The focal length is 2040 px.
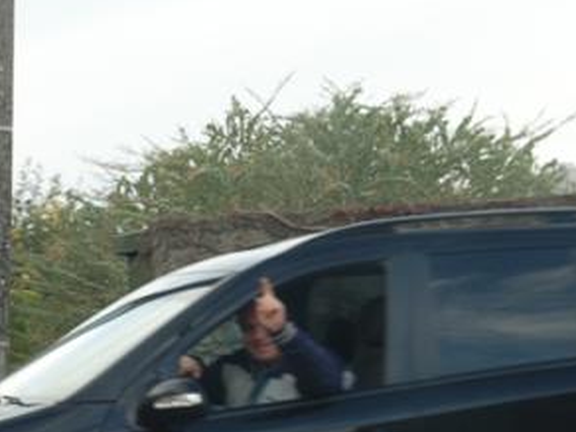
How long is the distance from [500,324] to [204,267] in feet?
4.07

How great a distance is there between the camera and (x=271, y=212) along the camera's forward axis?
42.3 feet

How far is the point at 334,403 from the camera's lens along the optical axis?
24.7 ft

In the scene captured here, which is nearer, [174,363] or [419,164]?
[174,363]

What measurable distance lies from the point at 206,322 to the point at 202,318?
0.02 m

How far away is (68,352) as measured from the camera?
27.3 feet

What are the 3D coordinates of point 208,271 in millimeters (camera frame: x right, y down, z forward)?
(-318, 219, 8085)

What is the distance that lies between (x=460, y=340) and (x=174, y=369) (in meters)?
1.09

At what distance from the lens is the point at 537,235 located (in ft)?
26.0

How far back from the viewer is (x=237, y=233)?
12895mm

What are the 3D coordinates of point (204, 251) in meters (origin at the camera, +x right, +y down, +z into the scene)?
(-0.53, 0.23, 12.91)

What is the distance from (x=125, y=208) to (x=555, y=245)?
9.65m

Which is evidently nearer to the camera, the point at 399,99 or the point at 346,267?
the point at 346,267

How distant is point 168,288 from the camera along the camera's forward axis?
8.24m

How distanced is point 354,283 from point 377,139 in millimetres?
10130

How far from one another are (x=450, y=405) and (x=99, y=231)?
31.6ft

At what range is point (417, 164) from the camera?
58.7 ft

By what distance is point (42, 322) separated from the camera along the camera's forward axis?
16.0m

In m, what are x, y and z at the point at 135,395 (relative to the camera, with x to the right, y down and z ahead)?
(-0.56, 0.66, 7.49)

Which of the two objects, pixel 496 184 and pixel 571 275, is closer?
pixel 571 275

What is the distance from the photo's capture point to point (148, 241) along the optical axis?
13.3 metres
